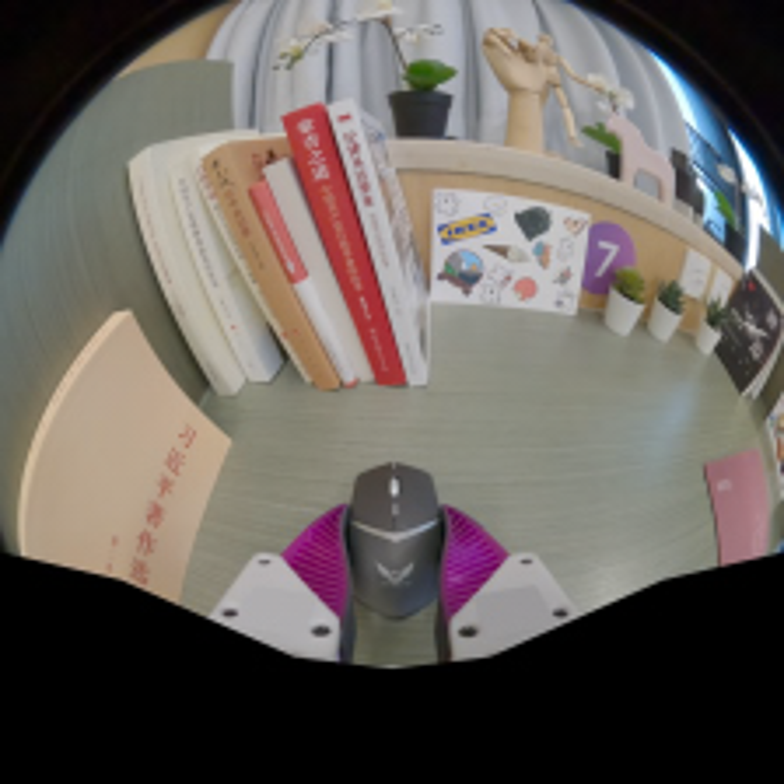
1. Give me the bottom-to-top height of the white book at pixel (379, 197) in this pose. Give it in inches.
about 9 inches
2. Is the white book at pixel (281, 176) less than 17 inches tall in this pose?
yes
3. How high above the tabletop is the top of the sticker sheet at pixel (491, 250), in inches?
about 5 inches
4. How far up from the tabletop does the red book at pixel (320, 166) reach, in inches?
about 9 inches
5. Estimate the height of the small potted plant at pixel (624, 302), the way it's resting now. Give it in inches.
about 3 inches
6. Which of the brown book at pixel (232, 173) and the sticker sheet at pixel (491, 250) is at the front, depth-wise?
the brown book
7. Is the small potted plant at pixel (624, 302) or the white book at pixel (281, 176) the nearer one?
the white book
